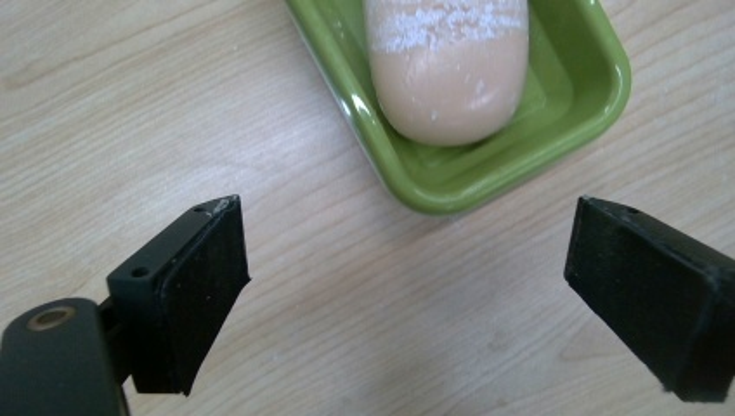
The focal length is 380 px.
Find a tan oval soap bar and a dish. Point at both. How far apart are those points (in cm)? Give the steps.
Tan oval soap bar: at (448, 44), depth: about 12.2 cm
Dish: at (579, 80), depth: about 14.0 cm
Offset across the image: about 5.3 cm
Depth offset = 14.0 - 12.2 = 1.8 cm
Total distance = sqrt(offset across the image^2 + depth offset^2) = sqrt(5.3^2 + 1.8^2) = 5.6 cm
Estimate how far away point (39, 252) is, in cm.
17.0
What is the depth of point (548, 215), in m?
0.164
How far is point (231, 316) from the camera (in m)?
0.168
